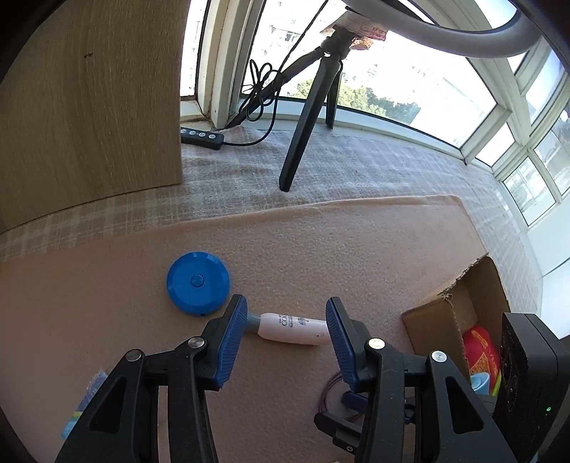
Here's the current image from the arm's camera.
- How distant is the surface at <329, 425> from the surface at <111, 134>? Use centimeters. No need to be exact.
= 29
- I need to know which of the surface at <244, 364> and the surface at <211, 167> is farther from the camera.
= surface at <211, 167>
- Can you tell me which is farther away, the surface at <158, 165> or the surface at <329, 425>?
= surface at <158, 165>
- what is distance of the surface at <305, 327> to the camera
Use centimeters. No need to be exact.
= 15
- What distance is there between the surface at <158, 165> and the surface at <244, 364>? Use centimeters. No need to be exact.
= 20
